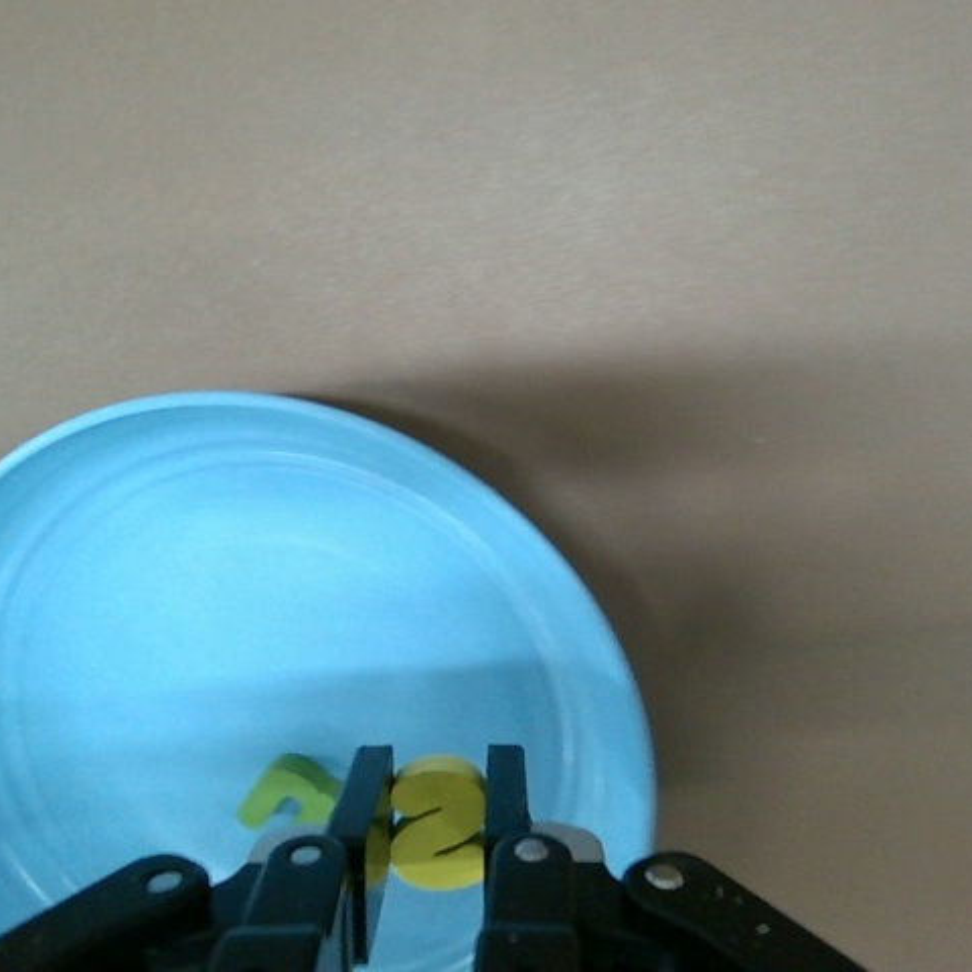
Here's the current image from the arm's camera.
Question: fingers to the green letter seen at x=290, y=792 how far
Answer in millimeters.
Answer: 65

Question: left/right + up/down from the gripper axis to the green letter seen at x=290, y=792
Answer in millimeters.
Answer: 42 left / 22 down

